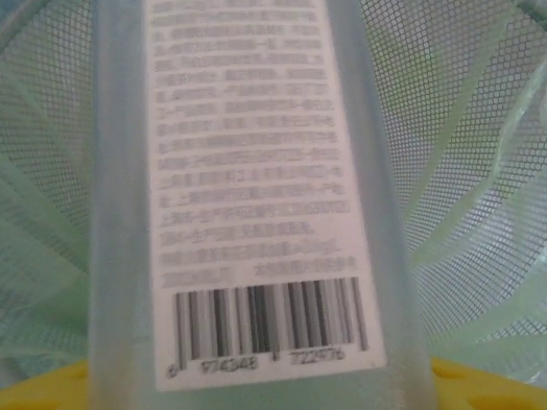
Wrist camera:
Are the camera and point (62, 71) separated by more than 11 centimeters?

Yes

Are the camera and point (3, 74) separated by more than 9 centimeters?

Yes

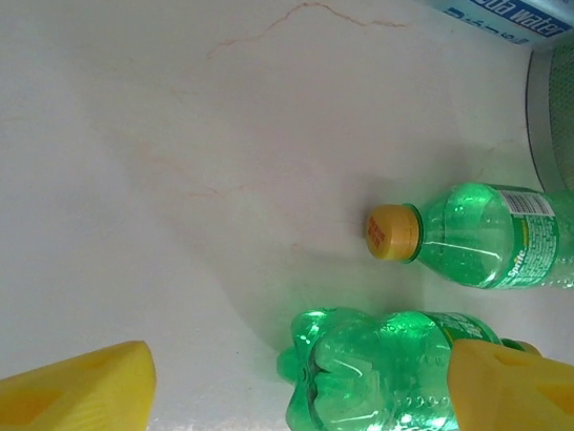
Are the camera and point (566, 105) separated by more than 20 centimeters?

Yes

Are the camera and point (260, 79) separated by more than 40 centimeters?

No

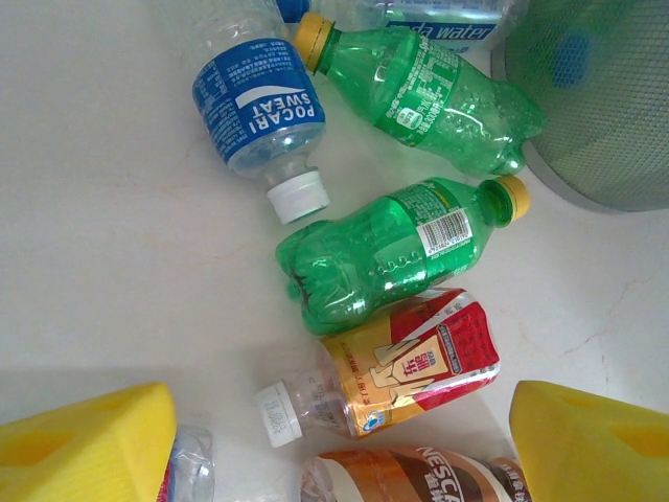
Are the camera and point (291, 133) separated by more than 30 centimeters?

No

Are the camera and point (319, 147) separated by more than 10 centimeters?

Yes

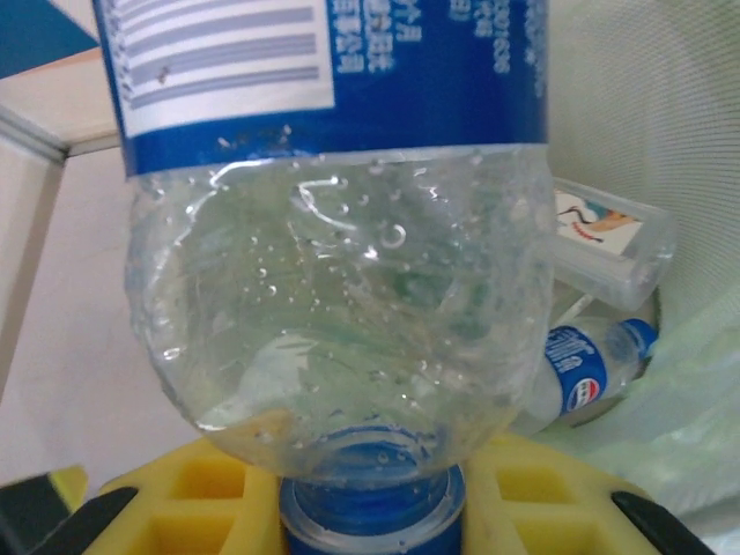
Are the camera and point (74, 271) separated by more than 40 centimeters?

Yes

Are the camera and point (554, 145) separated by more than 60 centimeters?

No

